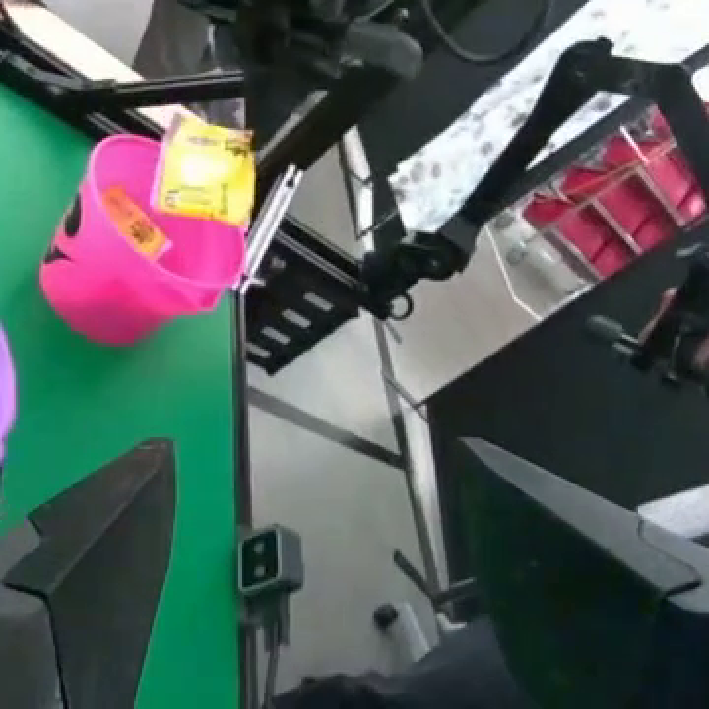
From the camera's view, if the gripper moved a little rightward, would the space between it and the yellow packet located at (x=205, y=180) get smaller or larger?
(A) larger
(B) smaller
(A) larger
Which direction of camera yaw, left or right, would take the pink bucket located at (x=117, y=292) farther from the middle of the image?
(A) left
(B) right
(B) right
